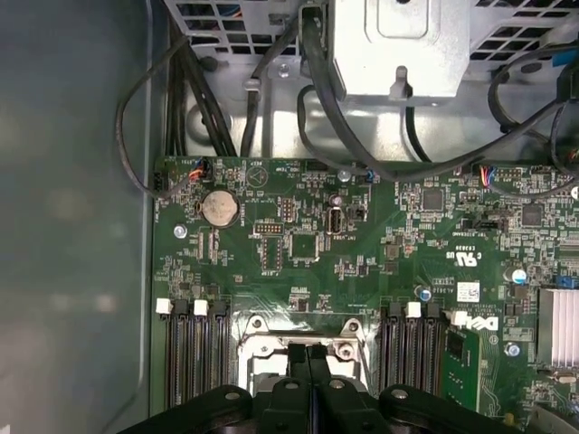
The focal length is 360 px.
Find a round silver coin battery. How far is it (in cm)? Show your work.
Location: (221, 209)
Edge pixels: (207, 194), (234, 221)
Span in the image = sqrt((234 - 207)^2 + (221 - 194)^2) = 38 px
Physical span ≈ 2.2 cm
Distance = focal length * physical span / span in the image = 360 * 2.2 / 38 = 20.8 cm
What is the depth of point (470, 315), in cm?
20.7
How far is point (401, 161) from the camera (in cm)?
20.7
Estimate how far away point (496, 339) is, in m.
0.21
